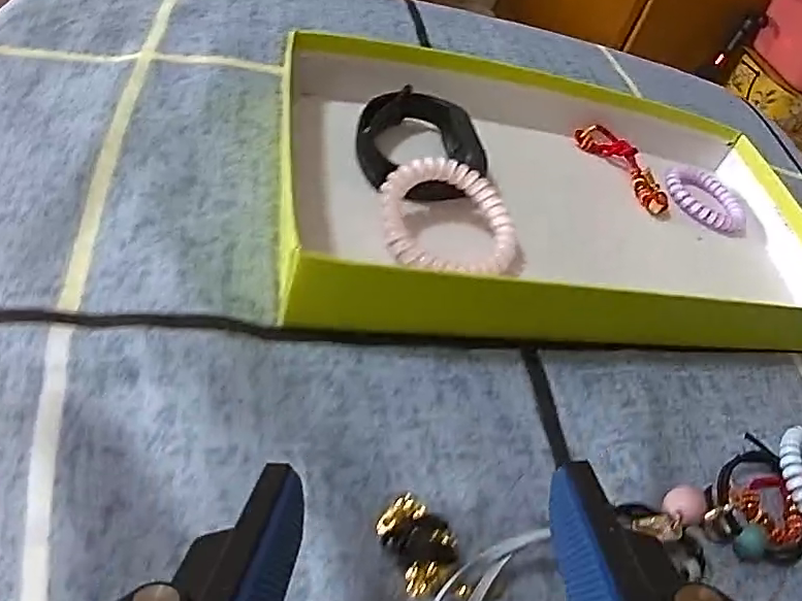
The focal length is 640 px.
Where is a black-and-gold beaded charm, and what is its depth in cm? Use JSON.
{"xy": [418, 538], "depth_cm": 15.9}
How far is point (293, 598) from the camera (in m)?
0.147
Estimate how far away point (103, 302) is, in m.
0.183
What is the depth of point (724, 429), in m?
0.229
